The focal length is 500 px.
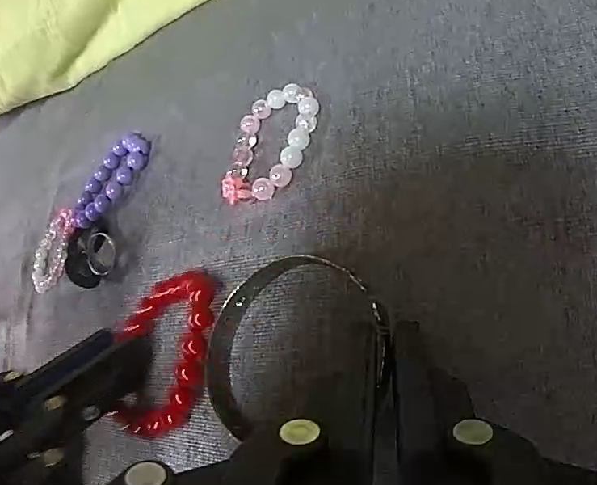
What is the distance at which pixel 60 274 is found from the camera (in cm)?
26.5

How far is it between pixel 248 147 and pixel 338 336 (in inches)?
3.61

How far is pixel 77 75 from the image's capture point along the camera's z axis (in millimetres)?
378

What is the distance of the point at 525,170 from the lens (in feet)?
0.411

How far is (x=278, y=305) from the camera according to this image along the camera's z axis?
0.157 meters

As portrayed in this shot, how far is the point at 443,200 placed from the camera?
137mm

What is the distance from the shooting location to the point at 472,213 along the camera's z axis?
0.428ft

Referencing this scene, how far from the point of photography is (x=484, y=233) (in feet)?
0.414

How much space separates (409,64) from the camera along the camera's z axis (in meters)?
0.166

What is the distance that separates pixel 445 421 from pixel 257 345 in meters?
0.086

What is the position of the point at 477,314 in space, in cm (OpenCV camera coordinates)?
(4.5, 1.9, 11.9)

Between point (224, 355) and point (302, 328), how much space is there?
0.030 meters

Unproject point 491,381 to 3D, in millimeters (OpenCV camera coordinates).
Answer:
(46, 34, 111)

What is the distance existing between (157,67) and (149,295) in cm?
16.6

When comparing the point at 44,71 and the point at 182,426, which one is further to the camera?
the point at 44,71

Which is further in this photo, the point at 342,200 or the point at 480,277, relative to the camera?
the point at 342,200

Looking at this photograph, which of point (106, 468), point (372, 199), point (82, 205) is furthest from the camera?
point (82, 205)

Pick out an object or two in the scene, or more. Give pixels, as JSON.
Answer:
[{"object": "dark thin metal bangle", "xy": [289, 347]}]
